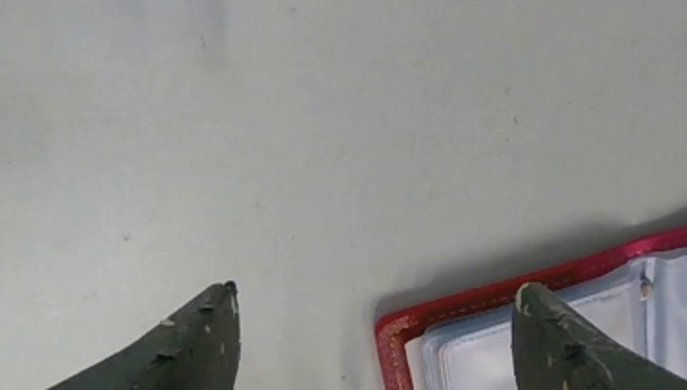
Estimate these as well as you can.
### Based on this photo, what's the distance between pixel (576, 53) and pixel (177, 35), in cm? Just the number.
9.9

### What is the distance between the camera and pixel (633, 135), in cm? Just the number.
21.1

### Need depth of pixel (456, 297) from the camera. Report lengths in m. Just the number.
0.214

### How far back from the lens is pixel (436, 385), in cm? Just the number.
21.5

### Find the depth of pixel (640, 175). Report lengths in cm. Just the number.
21.6

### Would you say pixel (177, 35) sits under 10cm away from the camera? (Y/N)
N

